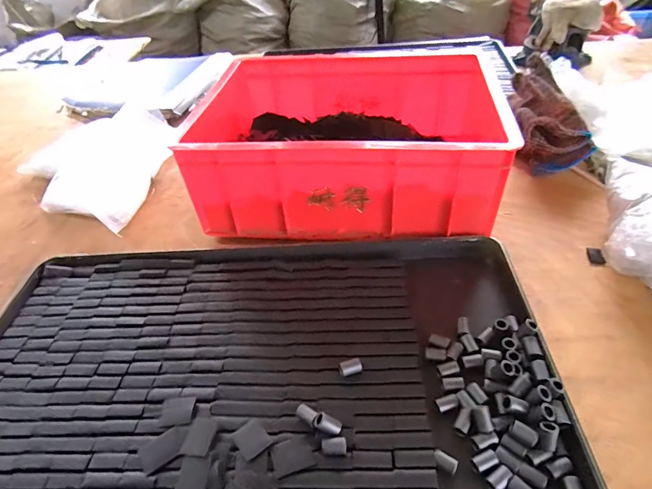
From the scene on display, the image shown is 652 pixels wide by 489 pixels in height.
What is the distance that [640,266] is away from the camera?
47.6cm

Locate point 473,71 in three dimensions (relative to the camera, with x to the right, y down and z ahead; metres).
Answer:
(0.232, -0.272, 0.659)

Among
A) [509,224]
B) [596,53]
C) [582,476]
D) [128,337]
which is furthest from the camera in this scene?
[596,53]

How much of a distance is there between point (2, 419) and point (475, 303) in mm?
491

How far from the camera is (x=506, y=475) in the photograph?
0.336 meters

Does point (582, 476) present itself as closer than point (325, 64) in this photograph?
Yes

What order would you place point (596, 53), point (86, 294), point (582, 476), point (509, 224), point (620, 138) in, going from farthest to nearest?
1. point (596, 53)
2. point (620, 138)
3. point (509, 224)
4. point (86, 294)
5. point (582, 476)

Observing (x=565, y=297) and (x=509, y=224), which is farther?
(x=509, y=224)

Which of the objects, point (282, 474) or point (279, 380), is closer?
point (282, 474)

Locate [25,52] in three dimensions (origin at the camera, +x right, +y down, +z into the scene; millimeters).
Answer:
(-981, -625, 1368)

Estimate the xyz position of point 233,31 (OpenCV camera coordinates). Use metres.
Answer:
(-0.494, -1.144, 2.247)

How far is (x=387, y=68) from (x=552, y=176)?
305 mm

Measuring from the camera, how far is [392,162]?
47.1cm

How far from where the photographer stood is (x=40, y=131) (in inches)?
34.91

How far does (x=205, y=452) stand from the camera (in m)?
0.359

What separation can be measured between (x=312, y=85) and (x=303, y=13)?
183.7 cm

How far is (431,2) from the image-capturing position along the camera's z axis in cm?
213.1

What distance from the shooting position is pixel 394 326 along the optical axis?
1.454 ft

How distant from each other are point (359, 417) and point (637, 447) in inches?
9.46

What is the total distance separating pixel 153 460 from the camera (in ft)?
1.188

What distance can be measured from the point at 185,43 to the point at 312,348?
8.619ft

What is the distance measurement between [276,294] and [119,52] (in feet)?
4.524

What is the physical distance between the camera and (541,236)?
1.810 ft
